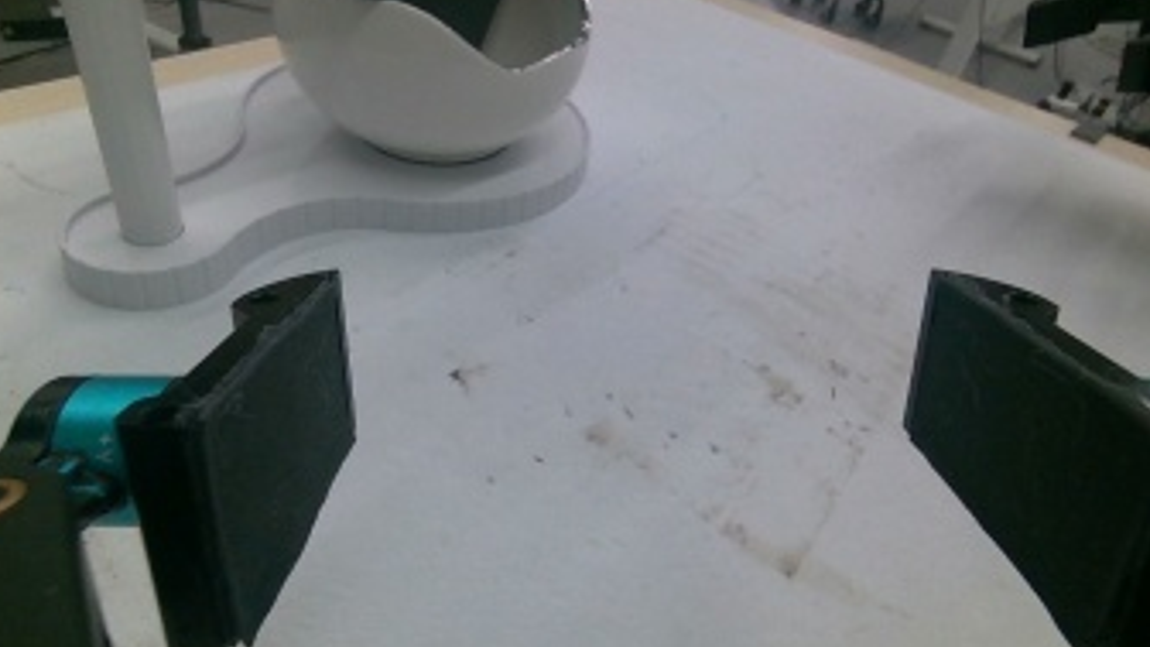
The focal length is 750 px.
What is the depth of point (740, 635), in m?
0.195
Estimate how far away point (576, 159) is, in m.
0.358
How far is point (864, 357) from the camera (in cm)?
29.6
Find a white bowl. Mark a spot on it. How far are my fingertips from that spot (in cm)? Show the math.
Where the fingertips would meet: at (628, 353), depth ≈ 11.4 cm
White bowl: at (436, 97), depth ≈ 28.6 cm
Forward = object depth - fingertip depth = 28.6 - 11.4 = 17.2 cm
Right of the fingertips ≈ -5.9 cm
Down from the fingertips ≈ -8.7 cm
Straight-line distance = √(forward² + right² + down²) = √(17.2² + (-5.9)² + (-8.7)²) = 20.2 cm
